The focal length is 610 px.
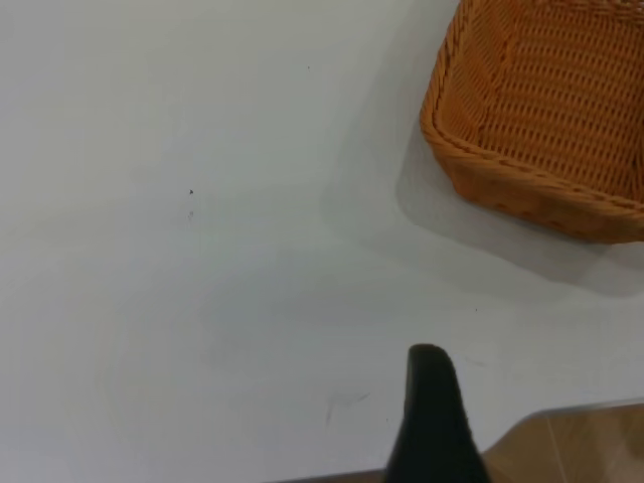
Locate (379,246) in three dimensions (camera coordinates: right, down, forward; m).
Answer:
(0.039, -0.002, 0.474)

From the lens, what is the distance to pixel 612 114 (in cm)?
50.7

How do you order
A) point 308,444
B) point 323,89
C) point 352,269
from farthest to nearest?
1. point 323,89
2. point 352,269
3. point 308,444

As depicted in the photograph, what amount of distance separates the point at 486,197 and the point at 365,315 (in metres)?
0.125

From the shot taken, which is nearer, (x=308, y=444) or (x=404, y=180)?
(x=308, y=444)

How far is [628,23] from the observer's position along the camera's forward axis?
20.37 inches

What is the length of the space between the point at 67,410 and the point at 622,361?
0.381m

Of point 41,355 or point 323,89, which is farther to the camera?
point 323,89

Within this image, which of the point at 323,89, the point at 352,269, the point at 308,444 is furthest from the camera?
the point at 323,89

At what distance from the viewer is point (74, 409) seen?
42.5 centimetres

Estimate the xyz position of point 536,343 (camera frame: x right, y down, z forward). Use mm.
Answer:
(145, 66, 434)

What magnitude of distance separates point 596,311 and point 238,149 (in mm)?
306

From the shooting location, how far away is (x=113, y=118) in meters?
0.538

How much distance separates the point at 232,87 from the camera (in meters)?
0.550

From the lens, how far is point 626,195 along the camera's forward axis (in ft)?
1.541

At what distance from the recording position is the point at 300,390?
0.425 m

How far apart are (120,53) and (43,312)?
254 mm

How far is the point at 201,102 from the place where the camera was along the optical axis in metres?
0.543

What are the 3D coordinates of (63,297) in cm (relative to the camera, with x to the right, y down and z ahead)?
(-19.7, 3.6, 46.3)

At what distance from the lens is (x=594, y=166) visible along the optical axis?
19.09 inches

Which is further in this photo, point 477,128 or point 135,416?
point 477,128

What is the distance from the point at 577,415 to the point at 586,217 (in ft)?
0.451

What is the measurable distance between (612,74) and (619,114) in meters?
0.035
